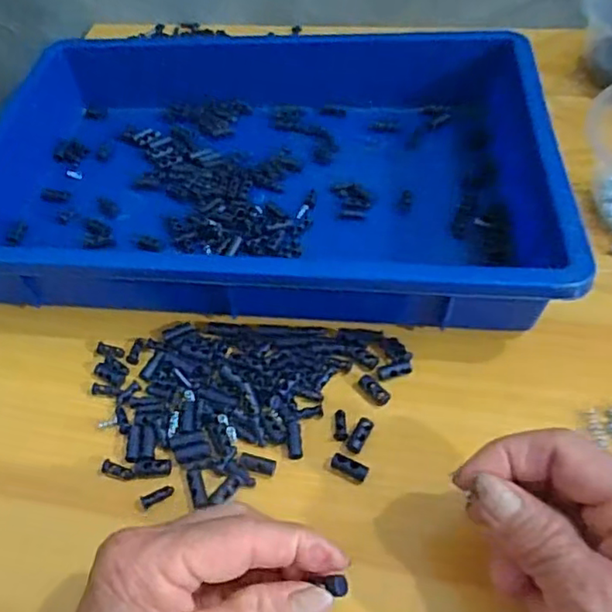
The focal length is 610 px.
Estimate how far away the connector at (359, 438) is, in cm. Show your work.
Edges: (369, 419), (349, 451)
Actual size ≈ 2.0 cm
Apparent size = √((369 − 349)² + (451 − 419)²) = 38 px
Depth = focal length × actual size / apparent size = 610 × 2.0 / 38 = 32.1 cm
